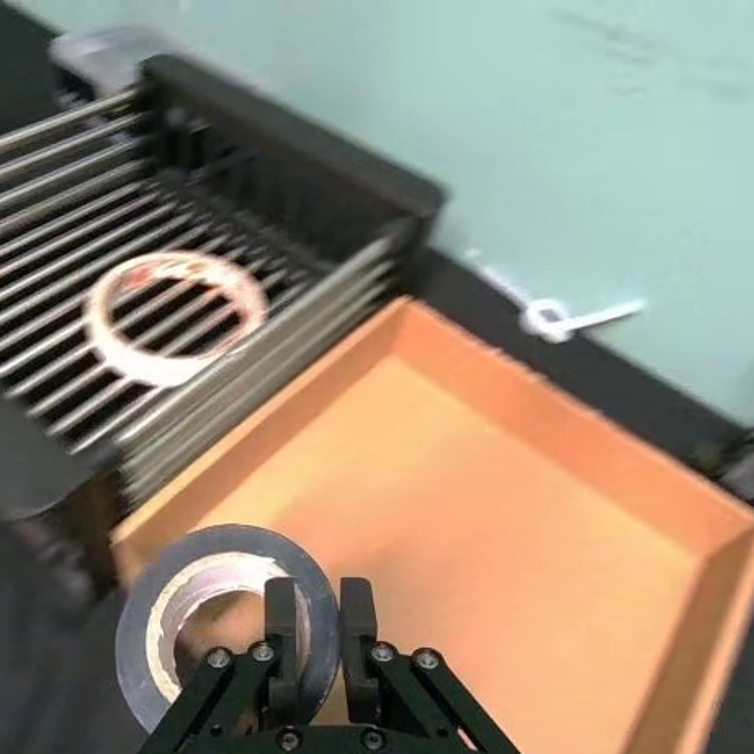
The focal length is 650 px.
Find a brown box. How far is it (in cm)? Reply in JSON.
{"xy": [504, 493], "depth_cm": 31.8}
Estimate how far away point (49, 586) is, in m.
0.266
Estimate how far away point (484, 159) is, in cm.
38.5
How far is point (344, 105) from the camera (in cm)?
43.8
